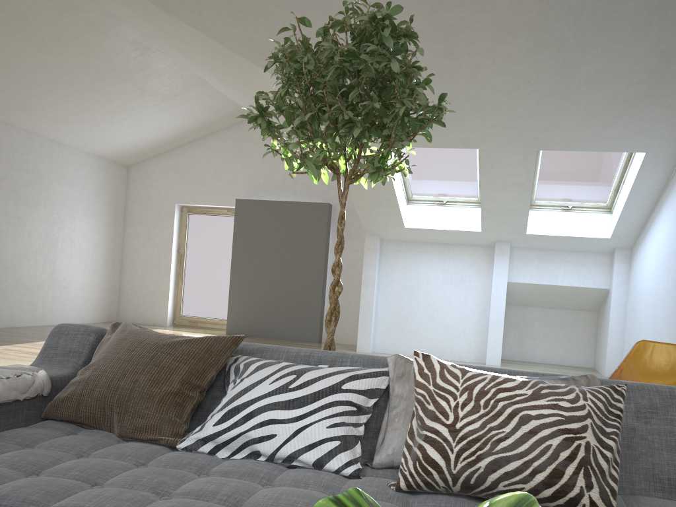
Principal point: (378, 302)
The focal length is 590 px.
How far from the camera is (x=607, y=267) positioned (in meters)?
7.94

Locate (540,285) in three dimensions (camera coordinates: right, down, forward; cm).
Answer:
(226, -23, 816)

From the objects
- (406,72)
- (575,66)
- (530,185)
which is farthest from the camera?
(530,185)

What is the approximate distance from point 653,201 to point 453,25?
10.9ft

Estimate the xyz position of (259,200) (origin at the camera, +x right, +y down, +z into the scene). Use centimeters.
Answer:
(-194, -166, 956)

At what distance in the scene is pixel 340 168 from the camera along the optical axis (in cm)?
224

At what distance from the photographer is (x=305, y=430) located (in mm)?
1576

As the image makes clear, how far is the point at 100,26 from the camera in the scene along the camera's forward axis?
6517 mm

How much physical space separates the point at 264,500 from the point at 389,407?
1.67ft

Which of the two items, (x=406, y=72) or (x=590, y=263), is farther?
(x=590, y=263)

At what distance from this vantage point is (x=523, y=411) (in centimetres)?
141

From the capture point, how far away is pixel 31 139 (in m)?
8.31

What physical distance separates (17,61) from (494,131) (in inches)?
214

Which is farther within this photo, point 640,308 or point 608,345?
point 608,345

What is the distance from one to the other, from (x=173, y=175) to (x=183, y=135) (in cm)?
77

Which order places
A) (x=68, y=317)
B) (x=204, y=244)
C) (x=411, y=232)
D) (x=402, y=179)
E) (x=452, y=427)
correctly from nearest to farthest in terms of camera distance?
(x=452, y=427)
(x=402, y=179)
(x=411, y=232)
(x=68, y=317)
(x=204, y=244)

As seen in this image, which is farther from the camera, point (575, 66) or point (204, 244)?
point (204, 244)

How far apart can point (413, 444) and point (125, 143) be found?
9.51 metres

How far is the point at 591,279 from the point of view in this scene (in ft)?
26.2

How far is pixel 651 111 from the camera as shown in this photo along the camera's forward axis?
17.4 ft

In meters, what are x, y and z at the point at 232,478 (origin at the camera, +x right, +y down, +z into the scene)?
(-0.37, 0.44, 1.47)

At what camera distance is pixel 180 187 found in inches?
402

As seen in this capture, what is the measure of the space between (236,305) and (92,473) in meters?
8.43
